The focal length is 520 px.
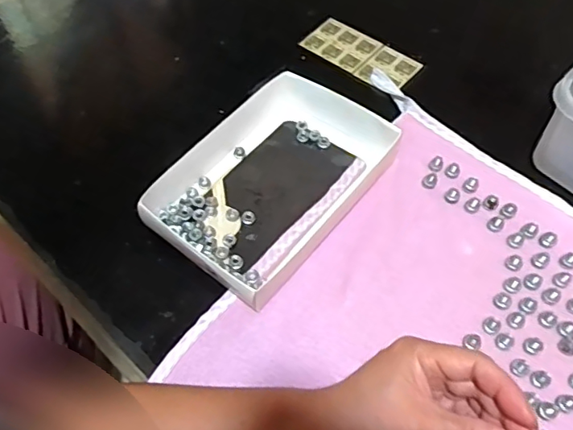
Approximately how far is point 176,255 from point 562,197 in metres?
0.345

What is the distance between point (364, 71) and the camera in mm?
579

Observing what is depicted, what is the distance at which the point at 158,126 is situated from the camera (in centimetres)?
53.9

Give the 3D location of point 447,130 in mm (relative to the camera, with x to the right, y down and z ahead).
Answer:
(156, -82, 528)

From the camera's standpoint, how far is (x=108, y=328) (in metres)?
0.407

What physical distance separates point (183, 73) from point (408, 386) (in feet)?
1.370

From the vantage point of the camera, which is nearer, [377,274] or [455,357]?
[455,357]

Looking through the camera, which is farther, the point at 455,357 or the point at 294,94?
the point at 294,94

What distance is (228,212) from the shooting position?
18.65 inches

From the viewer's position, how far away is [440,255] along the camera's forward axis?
1.492 ft

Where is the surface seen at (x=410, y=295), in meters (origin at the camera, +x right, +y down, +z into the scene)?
(0.099, 0.066, 0.433)

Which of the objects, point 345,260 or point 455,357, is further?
point 345,260

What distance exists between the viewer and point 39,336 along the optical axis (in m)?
0.460

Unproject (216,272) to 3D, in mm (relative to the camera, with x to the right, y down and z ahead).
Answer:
(-57, 46, 413)

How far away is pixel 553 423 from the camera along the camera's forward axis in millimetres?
380

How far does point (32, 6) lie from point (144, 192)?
325 mm

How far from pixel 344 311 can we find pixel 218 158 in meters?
0.188

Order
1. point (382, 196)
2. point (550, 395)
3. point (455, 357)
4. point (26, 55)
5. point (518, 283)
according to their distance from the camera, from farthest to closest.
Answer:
point (26, 55)
point (382, 196)
point (518, 283)
point (550, 395)
point (455, 357)

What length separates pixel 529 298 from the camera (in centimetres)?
43.3

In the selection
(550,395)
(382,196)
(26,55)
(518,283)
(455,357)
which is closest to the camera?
(455,357)

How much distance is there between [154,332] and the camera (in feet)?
1.337

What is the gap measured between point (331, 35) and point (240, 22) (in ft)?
0.354

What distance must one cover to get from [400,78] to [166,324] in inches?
14.13
